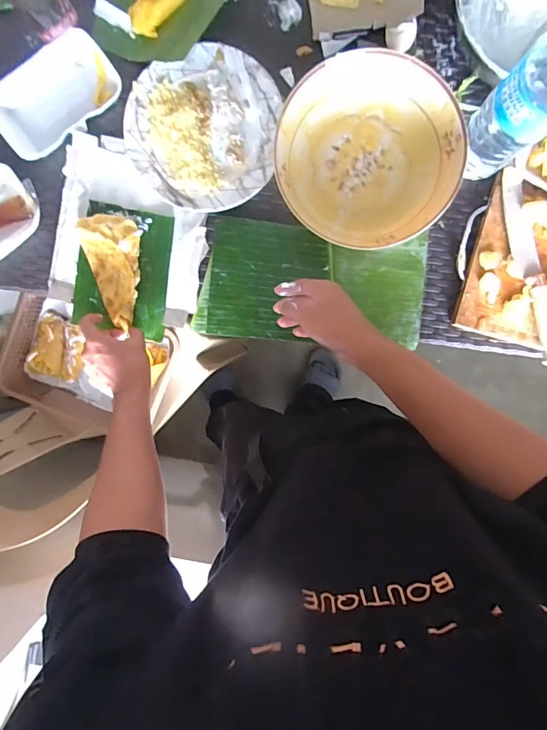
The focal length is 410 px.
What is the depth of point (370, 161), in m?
0.53
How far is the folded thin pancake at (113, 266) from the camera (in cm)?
58.8
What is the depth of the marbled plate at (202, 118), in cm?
58.1
